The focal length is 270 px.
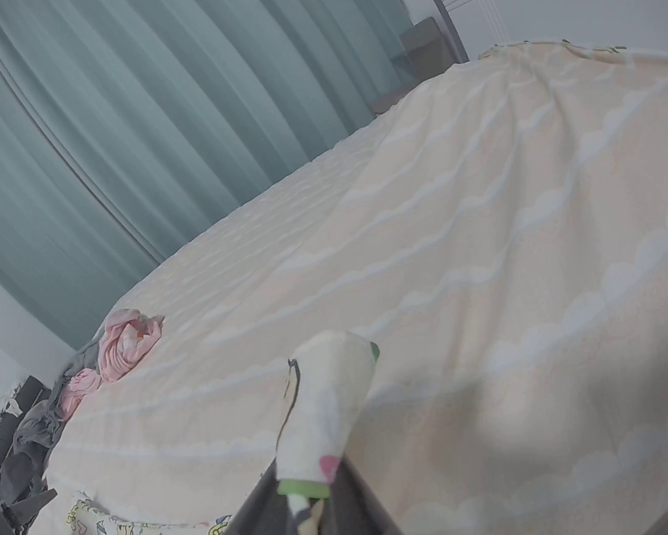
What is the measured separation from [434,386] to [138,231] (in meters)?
1.63

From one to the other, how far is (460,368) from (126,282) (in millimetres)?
1880

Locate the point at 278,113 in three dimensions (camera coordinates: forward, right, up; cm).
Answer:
(110.1, -23.1, 68.3)

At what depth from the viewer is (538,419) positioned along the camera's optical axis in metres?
0.10

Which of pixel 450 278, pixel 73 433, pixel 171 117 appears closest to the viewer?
pixel 450 278

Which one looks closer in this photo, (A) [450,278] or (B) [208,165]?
(A) [450,278]

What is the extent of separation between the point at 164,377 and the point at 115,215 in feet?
4.46

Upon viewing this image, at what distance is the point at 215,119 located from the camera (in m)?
1.06

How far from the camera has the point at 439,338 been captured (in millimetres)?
174

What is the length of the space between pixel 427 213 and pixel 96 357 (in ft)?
2.39

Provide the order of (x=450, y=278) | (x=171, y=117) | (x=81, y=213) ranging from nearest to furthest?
(x=450, y=278) < (x=171, y=117) < (x=81, y=213)

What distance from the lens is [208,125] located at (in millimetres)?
1072

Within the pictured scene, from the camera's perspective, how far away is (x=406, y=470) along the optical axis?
12.0cm

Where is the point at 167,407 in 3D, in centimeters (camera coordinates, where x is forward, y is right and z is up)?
(27.4, -21.1, -17.6)

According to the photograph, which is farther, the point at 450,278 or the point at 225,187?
the point at 225,187

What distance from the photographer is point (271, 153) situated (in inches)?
46.81

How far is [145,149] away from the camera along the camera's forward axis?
3.502 feet

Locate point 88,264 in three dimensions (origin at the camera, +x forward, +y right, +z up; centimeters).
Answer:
(131.0, -156.0, 6.3)

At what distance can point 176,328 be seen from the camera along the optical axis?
1.482 ft

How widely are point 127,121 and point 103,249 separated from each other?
0.78 m

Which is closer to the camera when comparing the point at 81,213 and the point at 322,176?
the point at 322,176

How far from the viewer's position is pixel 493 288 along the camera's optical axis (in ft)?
0.57

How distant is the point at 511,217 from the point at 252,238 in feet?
1.70
